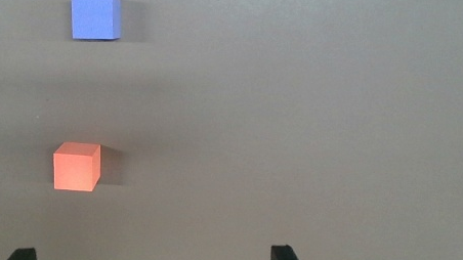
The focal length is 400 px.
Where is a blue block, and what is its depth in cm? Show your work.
Position in the image: (94, 14)
Edges: (72, 17), (120, 17)
Apparent size = 120 - 72 = 48 px
Real size ~ 6.9 cm
Distance = focal length * real size / apparent size = 400 * 6.9 / 48 = 57.5 cm
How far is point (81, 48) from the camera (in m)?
0.636
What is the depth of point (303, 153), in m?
0.658
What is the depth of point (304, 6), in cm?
60.4
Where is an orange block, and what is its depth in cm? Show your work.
Position in the image: (77, 161)
Edges: (76, 142), (76, 189)
Apparent size = 189 - 142 = 47 px
Real size ~ 7.8 cm
Distance = focal length * real size / apparent size = 400 * 7.8 / 47 = 66.4 cm
